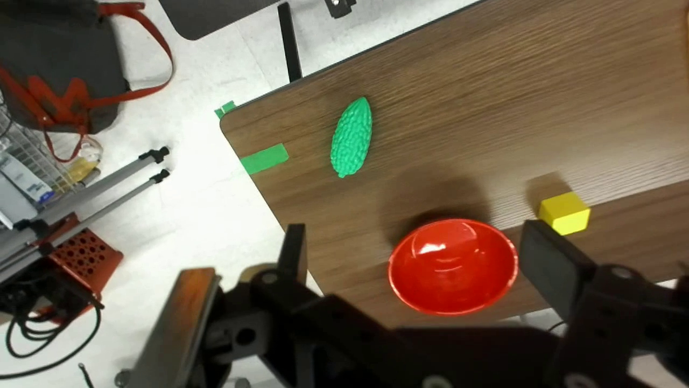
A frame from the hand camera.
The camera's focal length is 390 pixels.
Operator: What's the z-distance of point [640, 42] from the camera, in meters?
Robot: About 0.393 m.
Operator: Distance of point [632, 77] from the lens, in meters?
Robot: About 0.411 m.
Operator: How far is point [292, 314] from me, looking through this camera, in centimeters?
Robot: About 9.5 cm.
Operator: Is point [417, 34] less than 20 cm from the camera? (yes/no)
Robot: No.
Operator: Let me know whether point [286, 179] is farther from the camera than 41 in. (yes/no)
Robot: No.
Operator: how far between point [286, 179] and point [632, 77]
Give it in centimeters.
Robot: About 39.5 cm.
